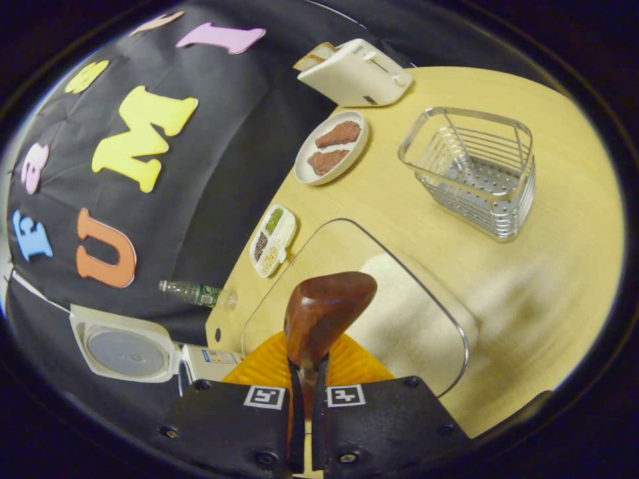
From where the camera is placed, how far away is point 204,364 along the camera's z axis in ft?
0.825

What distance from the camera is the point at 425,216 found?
234 millimetres

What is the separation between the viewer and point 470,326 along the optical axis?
14.7 cm

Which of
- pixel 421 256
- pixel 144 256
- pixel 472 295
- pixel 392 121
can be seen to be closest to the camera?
pixel 472 295

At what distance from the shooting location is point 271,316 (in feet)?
1.334

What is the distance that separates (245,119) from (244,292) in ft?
1.917

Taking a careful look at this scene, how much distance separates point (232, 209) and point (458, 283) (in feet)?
2.130

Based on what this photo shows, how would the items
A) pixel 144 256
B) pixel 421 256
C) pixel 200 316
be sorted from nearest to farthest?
pixel 421 256, pixel 144 256, pixel 200 316

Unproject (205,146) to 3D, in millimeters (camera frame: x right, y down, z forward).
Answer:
(-340, -325, 522)

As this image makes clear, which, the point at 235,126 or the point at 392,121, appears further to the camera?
the point at 235,126

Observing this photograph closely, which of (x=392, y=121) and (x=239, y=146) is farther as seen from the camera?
(x=239, y=146)

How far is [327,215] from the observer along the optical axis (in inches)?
15.08

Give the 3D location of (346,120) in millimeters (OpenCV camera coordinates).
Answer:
(65, -303, 405)

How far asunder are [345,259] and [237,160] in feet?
1.646

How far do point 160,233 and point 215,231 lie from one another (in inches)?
8.02

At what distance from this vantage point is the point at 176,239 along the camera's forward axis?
602 mm

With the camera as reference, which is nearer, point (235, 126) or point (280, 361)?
point (280, 361)

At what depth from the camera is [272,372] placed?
0.267ft

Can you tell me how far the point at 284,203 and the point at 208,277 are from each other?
45.5 centimetres

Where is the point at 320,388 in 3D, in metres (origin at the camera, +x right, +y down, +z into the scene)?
(0.002, 0.071, 0.069)

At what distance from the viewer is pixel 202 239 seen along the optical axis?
643 millimetres

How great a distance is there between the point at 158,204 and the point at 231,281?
1.272 ft

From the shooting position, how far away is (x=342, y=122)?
0.416 m
